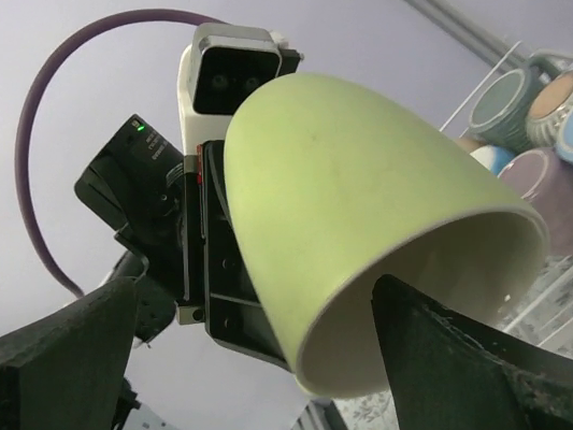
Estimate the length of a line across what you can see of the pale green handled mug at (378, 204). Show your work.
Real span ≈ 6.7 cm
Opposite edges: (252, 280), (465, 152)
Apparent span = sqrt((465 - 252)^2 + (280 - 152)^2) = 249 px
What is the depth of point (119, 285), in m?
0.132
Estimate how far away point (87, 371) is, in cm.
10.4
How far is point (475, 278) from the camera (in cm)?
15.1
